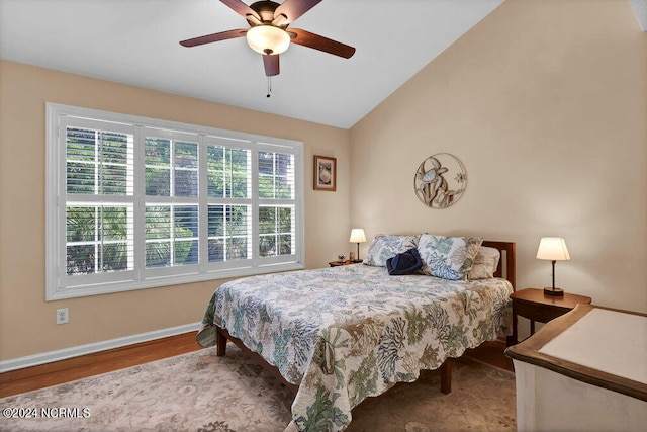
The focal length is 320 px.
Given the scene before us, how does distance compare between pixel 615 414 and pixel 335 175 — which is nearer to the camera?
pixel 615 414

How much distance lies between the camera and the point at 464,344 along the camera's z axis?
2.29m

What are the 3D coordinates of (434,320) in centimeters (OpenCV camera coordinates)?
(75, 70, 213)

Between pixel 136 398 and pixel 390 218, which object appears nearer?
pixel 136 398

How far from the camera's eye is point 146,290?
3229 millimetres

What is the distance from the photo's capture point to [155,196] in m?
3.26

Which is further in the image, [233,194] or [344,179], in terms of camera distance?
[344,179]

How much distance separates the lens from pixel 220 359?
274 centimetres

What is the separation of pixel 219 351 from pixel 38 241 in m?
1.82

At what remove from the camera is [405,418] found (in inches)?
75.4

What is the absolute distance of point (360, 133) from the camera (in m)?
4.75

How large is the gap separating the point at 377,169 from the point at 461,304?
2.52 metres

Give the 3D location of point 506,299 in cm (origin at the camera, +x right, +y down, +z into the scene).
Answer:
(160, 73, 276)

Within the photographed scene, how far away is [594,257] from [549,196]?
0.60 metres

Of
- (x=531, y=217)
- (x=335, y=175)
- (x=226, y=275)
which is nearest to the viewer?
(x=531, y=217)

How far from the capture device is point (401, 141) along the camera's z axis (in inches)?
163

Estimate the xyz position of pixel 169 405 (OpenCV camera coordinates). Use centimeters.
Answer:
(-101, 124, 208)

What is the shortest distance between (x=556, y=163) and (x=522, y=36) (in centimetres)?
127

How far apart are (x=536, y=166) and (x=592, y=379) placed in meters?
2.65

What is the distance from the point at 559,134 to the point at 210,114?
351 centimetres

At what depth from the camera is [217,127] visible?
3.67 metres

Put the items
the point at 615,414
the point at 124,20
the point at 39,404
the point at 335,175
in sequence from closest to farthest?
the point at 615,414, the point at 39,404, the point at 124,20, the point at 335,175

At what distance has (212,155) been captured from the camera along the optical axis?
365 cm
